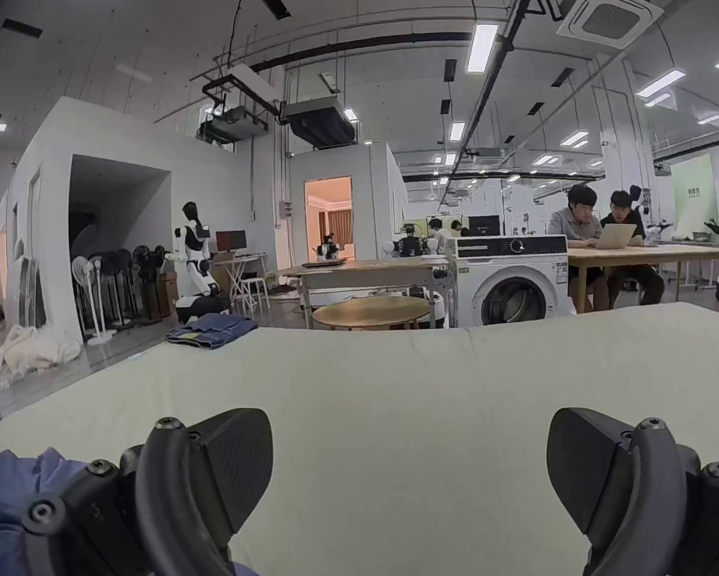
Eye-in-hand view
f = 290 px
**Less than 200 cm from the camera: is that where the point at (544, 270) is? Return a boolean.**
true

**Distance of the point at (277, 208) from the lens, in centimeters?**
about 587.6 cm

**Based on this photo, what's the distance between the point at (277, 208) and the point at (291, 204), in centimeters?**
about 53.8 cm

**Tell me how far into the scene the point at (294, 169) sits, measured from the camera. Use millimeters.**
about 6187 mm

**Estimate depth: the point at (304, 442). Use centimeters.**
about 37.6 cm

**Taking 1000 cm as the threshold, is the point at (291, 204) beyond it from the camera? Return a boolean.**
false

